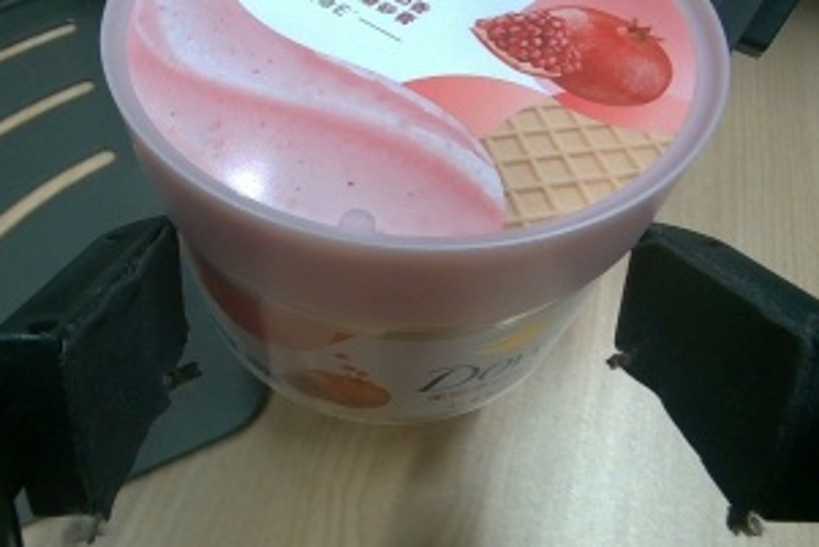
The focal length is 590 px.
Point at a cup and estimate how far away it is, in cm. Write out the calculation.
Pixel: (417, 83)
Edges: (142, 164), (689, 164)
Size in the image = 689 - 142 = 547 px
True size ≈ 6.6 cm
Distance from the camera = focal length × true size / size in the image = 590 × 6.6 / 547 = 7.1 cm
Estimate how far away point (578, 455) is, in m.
0.150
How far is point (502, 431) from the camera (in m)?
0.154
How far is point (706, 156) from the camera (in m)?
0.203
